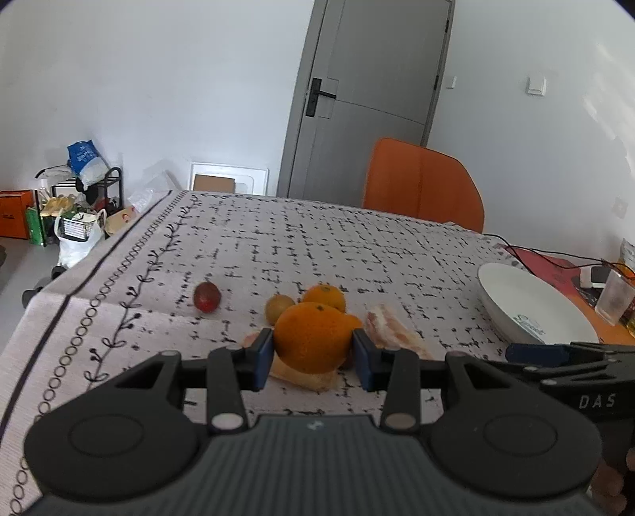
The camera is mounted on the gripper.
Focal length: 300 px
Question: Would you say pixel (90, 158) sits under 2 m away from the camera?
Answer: Yes

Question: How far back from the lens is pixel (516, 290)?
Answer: Roughly 0.358 m

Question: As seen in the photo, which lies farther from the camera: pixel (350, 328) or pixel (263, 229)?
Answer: Pixel (263, 229)

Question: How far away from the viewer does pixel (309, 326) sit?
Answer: Roughly 0.138 m

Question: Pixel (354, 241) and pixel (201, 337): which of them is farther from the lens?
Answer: Pixel (354, 241)

